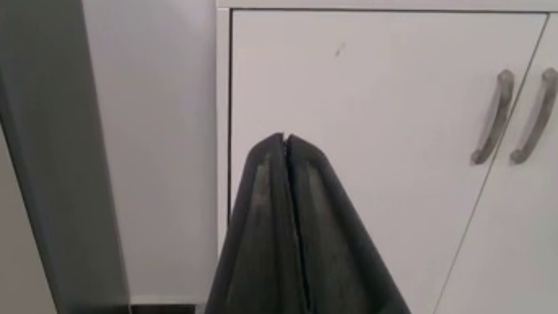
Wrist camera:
Question: How far away from the viewer does the handles located at (x=498, y=117) sit? Use cm.
Answer: 46.3 centimeters.

Question: Give me the depth of the surface at (x=539, y=69). Use cm.
Answer: 44.2 centimeters.

Question: Calculate the distance from the handles located at (x=498, y=117) to the surface at (x=129, y=189). Use cm.
Answer: 53.9 centimeters.

